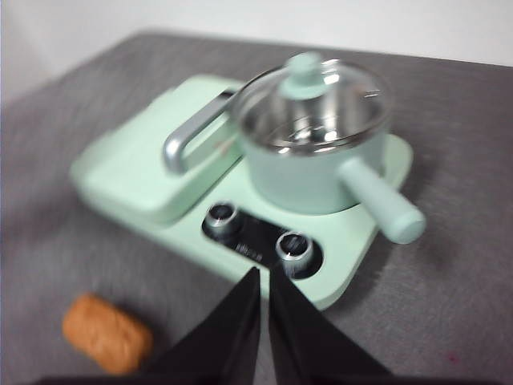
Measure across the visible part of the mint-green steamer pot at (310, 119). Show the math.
True size ≈ 17.3 cm
Edge pixels: (287, 210), (332, 60)
Size in the image = sqrt((332 - 287)^2 + (210 - 60)^2) = 157 px
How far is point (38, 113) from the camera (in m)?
0.736
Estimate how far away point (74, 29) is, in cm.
106.2
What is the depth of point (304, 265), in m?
0.323
